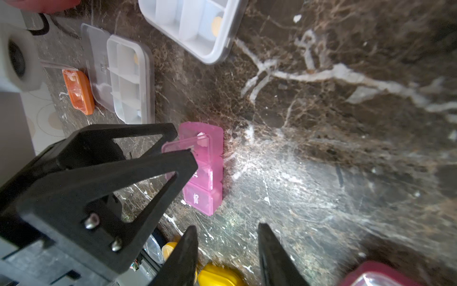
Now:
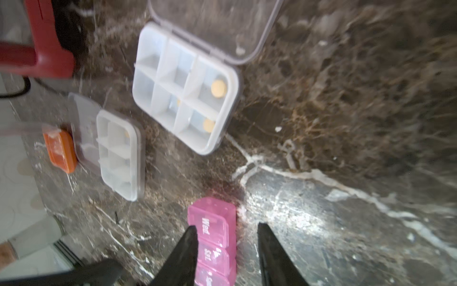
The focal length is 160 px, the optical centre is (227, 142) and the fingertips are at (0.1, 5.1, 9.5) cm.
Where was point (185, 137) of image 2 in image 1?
[191, 46]
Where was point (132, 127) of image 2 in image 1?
[140, 48]
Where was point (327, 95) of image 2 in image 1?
out of view
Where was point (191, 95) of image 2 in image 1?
out of view
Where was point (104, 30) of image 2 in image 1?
out of view
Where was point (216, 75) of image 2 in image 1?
out of view
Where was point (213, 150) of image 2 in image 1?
[221, 58]
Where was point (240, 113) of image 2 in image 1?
[253, 8]
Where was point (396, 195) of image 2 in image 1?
[443, 80]
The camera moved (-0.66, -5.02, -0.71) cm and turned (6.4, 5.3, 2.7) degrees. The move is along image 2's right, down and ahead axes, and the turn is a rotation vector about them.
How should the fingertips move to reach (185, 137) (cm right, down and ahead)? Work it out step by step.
Match in image 1: (191, 46)
Lens distortion: small
Corrected for the turn = (191, 46) rotated by (-6.4, -5.3, -2.7) degrees = (174, 69)
Parallax in y = 69 - 137 = -68 px
Pixels from centre = 69 - 142 = -73 px
Depth = (focal length · move down - pixels from centre · move ahead) / parallax = (160 · (-5.02) - (-73) · (-0.71)) / (-68) = (-803.2 - 51.83) / (-68) = -855.03 / (-68) = 12.6 cm
Right of the camera = (x - centre x) · depth / focal length = (185 - 227) · 12.6 / 160 = -3.3 cm
Down from the camera = (y - centre y) · depth / focal length = (137 - 142) · 12.6 / 160 = -0.4 cm
From the fingertips = (right, down, depth) - fingertips = (-3.3, -0.4, 12.6) - (0.1, 5.1, 9.5) = (-3.4, -5.5, 3.1) cm
Would closing now pinch that exact spot? no
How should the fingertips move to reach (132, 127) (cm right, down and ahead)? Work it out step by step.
Match in image 1: (140, 48)
Lens distortion: small, but non-square pixels can throw off triangulation
Depth by eye ≈ 16.6 cm
Right of the camera ≈ -9.9 cm
Down from the camera ≈ -1.4 cm
From the fingertips = (right, down, depth) - fingertips = (-9.9, -1.4, 16.6) - (0.1, 5.1, 9.5) = (-10.0, -6.5, 7.1) cm
Would closing now pinch that exact spot? no
